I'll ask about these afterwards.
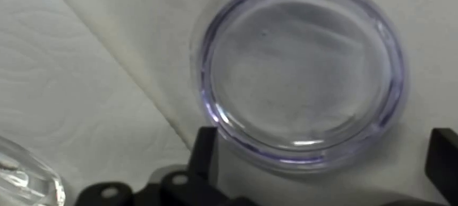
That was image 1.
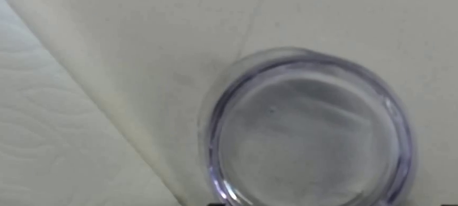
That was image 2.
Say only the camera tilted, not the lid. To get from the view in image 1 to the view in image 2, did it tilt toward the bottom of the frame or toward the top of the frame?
Toward the top of the frame.
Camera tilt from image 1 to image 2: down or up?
Up.
